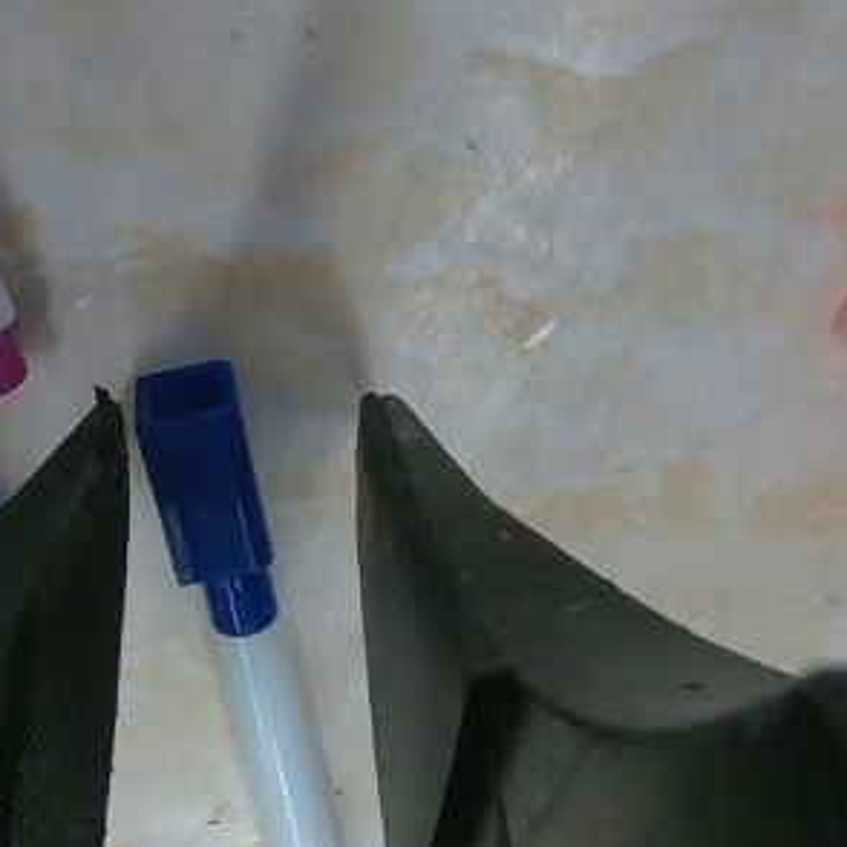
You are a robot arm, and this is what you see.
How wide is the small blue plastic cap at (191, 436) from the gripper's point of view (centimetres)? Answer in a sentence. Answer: Width-wise, the small blue plastic cap at (191, 436) comes in at 1.2 centimetres.
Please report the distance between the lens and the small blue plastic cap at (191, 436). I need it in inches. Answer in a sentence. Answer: The estimated depth of the small blue plastic cap at (191, 436) from the camera is 5.7 inches.
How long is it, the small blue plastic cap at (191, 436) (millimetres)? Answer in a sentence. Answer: The longest side of the small blue plastic cap at (191, 436) is approximately 34 millimetres.
